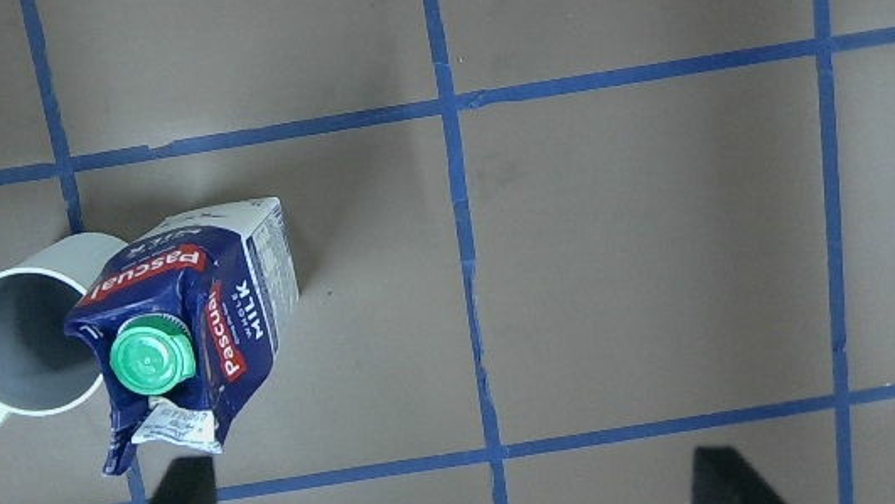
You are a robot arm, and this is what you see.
sideways move to the cup at (26, 369) = 0.225 metres to the left
approach-axis distance from fingertips to the cup at (26, 369) = 0.288 metres
